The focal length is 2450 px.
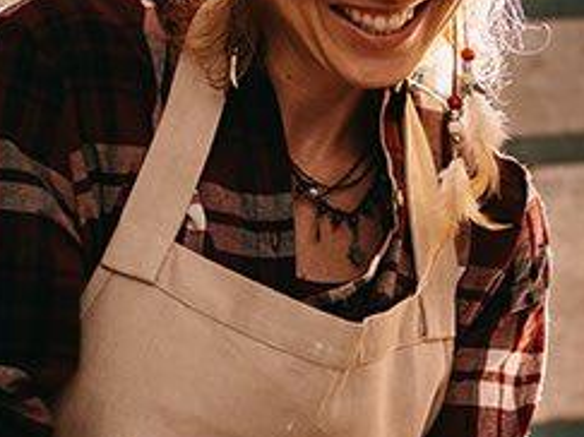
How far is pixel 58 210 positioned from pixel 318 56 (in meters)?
0.22

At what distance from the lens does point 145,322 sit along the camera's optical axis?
1.70 m

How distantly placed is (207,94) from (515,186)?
0.97 ft

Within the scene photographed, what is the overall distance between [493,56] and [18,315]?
0.48 meters

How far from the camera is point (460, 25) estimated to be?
1.84 metres

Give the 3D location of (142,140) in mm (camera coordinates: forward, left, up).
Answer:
(1713, 103, 54)

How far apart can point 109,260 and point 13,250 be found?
0.08m

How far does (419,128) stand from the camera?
1.86 metres

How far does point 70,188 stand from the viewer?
1.68 m

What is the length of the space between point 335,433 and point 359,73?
263 millimetres

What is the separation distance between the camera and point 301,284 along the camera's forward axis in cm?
176

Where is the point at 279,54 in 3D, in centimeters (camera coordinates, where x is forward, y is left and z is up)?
(180, 1, 12)

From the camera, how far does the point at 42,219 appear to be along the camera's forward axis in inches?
65.2

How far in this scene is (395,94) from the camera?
6.09ft

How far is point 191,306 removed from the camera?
171 centimetres

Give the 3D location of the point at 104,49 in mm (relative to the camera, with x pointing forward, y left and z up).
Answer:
(1722, 130, 118)

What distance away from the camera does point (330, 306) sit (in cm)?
177

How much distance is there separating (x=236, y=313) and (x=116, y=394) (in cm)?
10
